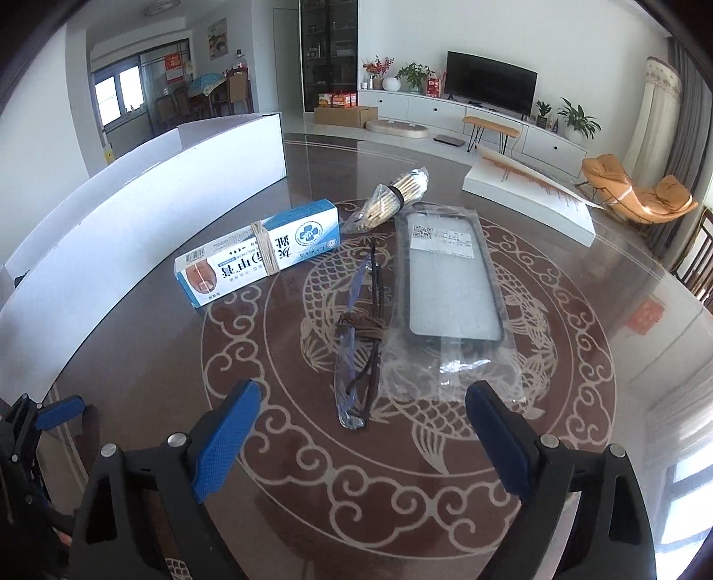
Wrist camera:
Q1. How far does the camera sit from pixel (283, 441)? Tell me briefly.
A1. Looks like 5.6 in.

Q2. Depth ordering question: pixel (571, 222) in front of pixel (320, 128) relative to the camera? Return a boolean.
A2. True

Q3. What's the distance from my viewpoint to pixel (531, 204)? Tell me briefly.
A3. Depth: 11.7 in.

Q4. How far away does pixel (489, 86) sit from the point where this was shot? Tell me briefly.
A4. I'd say 69.3 in.

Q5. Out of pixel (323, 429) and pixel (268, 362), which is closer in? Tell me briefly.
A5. Pixel (323, 429).

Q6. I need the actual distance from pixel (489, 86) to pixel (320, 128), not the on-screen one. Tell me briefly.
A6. approx 71.1 in

